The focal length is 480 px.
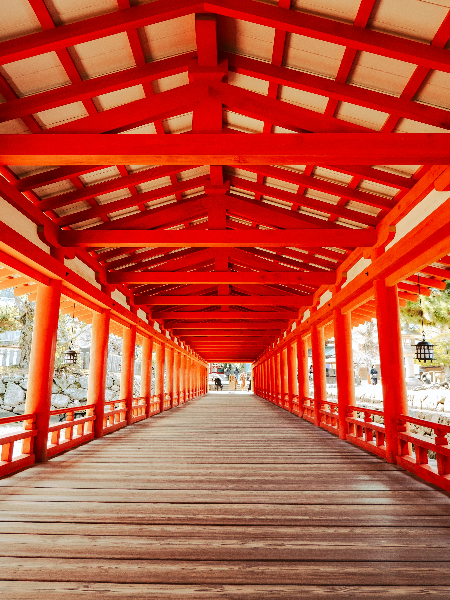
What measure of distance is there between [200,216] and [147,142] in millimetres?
4498

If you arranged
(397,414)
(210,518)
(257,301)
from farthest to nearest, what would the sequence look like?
(257,301)
(397,414)
(210,518)

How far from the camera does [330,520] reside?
4.07m

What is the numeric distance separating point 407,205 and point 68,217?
4599 mm

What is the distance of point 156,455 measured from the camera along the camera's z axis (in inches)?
288

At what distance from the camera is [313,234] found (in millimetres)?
7198

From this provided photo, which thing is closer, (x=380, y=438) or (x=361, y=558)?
(x=361, y=558)

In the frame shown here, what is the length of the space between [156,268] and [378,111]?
6543 mm

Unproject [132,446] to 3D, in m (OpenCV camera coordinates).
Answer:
(-1.54, 2.37, 8.23)

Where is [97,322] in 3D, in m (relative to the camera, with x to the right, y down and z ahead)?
(-2.50, 0.40, 9.46)

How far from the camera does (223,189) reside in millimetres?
7462

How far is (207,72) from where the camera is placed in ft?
15.0

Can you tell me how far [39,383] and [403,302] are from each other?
10.3 m

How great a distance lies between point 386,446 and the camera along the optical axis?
6.91m

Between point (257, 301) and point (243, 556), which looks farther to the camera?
point (257, 301)

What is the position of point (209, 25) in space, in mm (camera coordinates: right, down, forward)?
(-146, -2494, 4077)

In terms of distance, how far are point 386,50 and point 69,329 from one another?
2055 cm

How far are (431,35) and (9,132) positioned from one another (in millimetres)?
3981

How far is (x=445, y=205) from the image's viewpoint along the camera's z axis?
15.0 ft

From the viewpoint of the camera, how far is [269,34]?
13.7 ft

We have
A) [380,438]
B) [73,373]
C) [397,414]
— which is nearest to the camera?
[397,414]

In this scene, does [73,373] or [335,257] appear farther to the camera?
[73,373]

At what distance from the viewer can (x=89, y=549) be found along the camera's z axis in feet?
11.2
